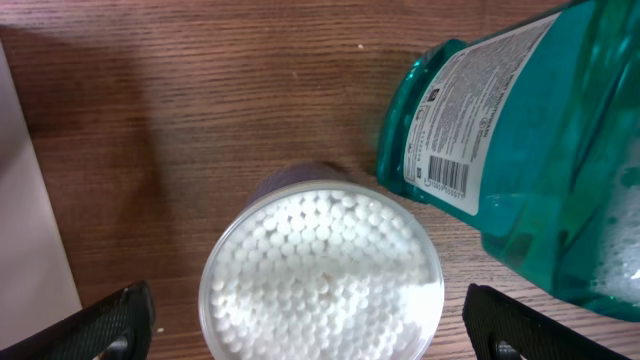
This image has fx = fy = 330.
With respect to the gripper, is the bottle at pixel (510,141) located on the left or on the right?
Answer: right
